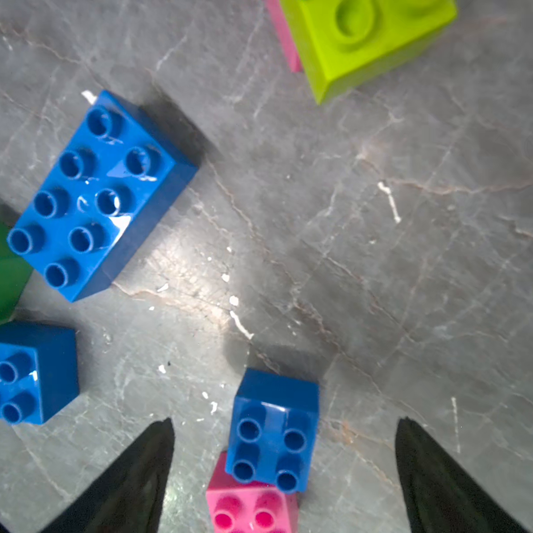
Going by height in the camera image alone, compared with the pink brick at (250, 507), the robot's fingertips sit higher.
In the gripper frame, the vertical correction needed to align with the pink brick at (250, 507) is 0.041 metres down.
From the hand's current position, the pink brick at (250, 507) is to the left.
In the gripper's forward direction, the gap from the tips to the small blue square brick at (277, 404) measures 0.012 metres.
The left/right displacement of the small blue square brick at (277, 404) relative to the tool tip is 0.004 metres to the left.
